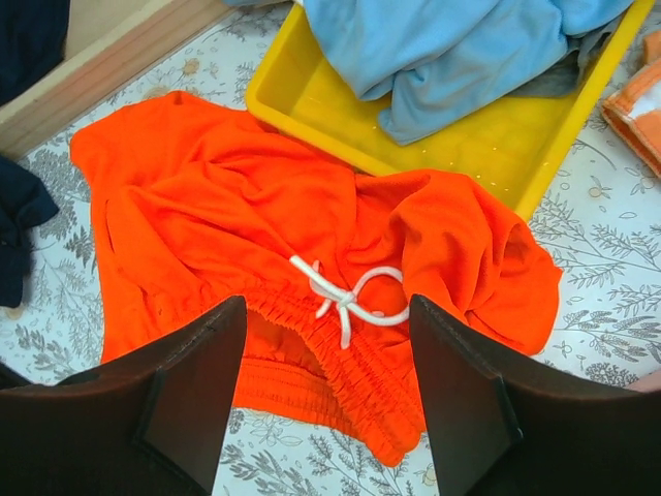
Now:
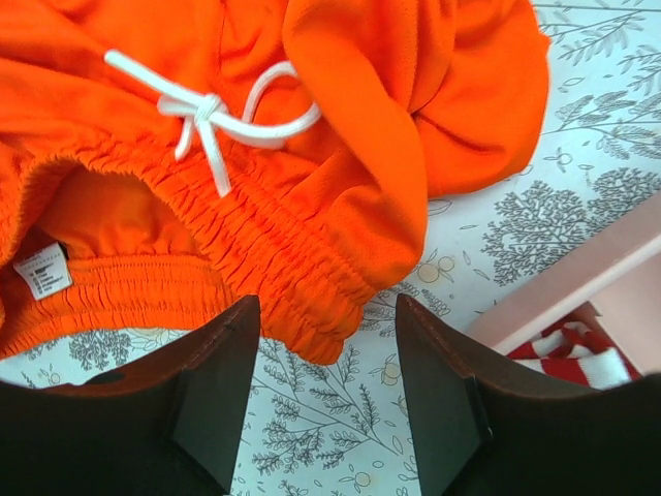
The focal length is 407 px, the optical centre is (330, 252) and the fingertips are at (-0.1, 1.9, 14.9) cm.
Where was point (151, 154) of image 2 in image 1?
[301, 312]
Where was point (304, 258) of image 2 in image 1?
[390, 397]
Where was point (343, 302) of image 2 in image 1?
[411, 431]
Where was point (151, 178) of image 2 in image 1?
[305, 334]
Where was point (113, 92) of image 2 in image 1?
[270, 254]
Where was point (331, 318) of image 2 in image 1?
[403, 440]
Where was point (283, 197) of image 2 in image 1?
[378, 350]
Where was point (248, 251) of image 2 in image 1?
[355, 386]
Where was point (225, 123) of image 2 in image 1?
[355, 310]
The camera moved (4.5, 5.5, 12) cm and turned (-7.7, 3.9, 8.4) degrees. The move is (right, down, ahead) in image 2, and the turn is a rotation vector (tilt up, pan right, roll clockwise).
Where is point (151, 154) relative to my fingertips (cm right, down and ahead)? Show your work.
Match in image 1: (301, 312)
Lens distortion: small
Without the rotation = (301, 312) rotated by (7.7, -3.9, -8.4) degrees = (279, 263)
Shift in x = 279 − 151 = 128 px
Pixels from centre = 279 − 330 = -51 px
Depth = (focal length × move right − pixels from centre × move ahead) / shift = (407 × 4.5 − (-51) × 12) / 128 = (1831.5 − (-612)) / 128 = 2443.5 / 128 = 19.1 cm
Right of the camera = (x − centre x) × depth / focal length = (151 − 330) × 19.1 / 407 = -8.4 cm
Down from the camera = (y − centre y) × depth / focal length = (154 − 252) × 19.1 / 407 = -4.6 cm
Offset = (right, down, depth) − fingertips = (-8.4, -4.6, 19.1) − (-0.1, 1.9, 14.9) = (-8.3, -6.5, 4.2) cm
If I closed now, would that point be between the fingertips? no
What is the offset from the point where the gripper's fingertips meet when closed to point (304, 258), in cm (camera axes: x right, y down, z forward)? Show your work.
Match in image 1: (390, 397)
Lens distortion: small
Without the rotation = (390, 397) rotated by (7.7, -3.9, -8.4) degrees = (376, 329)
Shift in x = 376 − 304 = 72 px
Pixels from centre = 376 − 330 = 46 px
Depth = (focal length × move right − pixels from centre × move ahead) / shift = (407 × 4.5 − 46 × 12) / 72 = (1831.5 − 552) / 72 = 1279.5 / 72 = 17.8 cm
Right of the camera = (x − centre x) × depth / focal length = (304 − 330) × 17.8 / 407 = -1.1 cm
Down from the camera = (y − centre y) × depth / focal length = (258 − 252) × 17.8 / 407 = 0.3 cm
Offset = (right, down, depth) − fingertips = (-1.1, 0.3, 17.8) − (-0.1, 1.9, 14.9) = (-1.0, -1.6, 2.9) cm
If I closed now, would that point be between the fingertips? no
